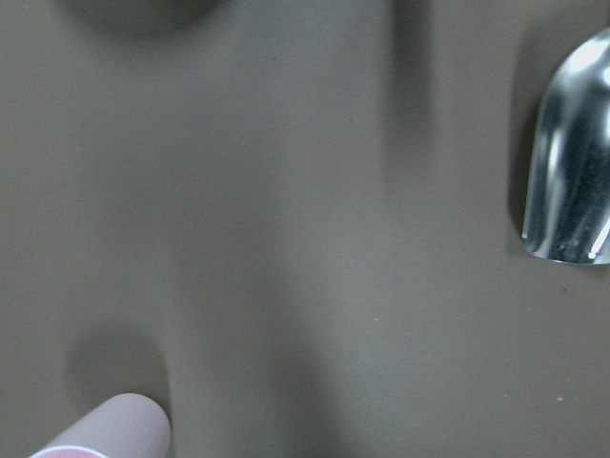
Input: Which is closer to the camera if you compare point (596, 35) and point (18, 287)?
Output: point (596, 35)
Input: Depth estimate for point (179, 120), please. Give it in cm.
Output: 30.3
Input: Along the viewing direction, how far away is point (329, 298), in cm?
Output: 31.3
